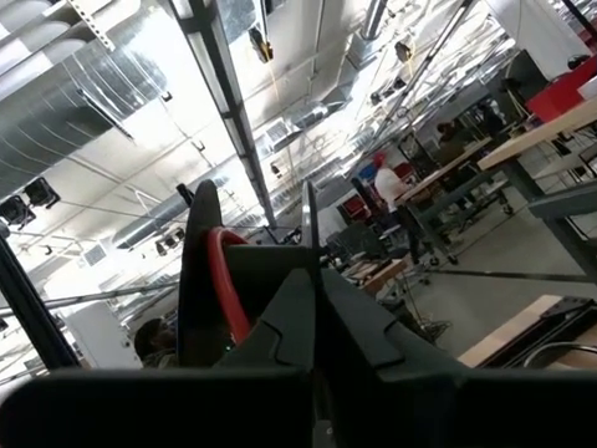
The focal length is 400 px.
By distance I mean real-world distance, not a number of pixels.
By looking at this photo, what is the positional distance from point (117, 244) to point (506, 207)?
491.1 cm

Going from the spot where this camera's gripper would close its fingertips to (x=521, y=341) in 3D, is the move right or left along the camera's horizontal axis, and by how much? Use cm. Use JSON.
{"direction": "right", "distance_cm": 36.0}

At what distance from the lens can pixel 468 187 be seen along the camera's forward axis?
5016 millimetres

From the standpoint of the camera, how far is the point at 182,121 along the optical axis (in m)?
4.086

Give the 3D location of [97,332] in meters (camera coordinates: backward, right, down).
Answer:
(-4.878, -2.507, 1.357)

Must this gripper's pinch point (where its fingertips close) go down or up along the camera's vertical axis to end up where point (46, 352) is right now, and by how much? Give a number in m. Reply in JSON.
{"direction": "down", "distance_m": 0.186}

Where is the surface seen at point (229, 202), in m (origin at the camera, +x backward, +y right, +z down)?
(-5.345, -0.928, -0.291)

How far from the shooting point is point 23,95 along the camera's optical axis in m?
2.203

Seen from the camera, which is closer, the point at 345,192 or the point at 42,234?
the point at 42,234

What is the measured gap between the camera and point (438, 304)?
3.836 m

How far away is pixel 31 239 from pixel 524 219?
5.392 metres

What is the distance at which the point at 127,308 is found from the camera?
5224 mm

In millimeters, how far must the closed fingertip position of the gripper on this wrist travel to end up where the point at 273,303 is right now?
27

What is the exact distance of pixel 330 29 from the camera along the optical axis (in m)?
4.579

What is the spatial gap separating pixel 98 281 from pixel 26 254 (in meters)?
1.027

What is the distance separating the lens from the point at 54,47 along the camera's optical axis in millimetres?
2086

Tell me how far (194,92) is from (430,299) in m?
3.076

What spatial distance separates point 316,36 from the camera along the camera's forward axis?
14.834ft

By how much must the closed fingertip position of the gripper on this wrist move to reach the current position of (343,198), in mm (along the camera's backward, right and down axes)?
(-5444, 601, -366)

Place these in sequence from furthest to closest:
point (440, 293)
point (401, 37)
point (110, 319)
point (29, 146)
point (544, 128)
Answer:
point (401, 37) → point (110, 319) → point (440, 293) → point (29, 146) → point (544, 128)

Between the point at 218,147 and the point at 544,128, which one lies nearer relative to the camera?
the point at 544,128

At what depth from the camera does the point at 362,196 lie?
548.6 cm

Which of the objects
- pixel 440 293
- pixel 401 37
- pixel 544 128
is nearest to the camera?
pixel 544 128

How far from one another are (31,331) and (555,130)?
5.626 feet

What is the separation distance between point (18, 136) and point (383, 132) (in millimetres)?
4558

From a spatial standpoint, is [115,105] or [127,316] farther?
[127,316]

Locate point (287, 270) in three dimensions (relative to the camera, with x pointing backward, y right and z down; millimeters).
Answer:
(-115, -3, 13)
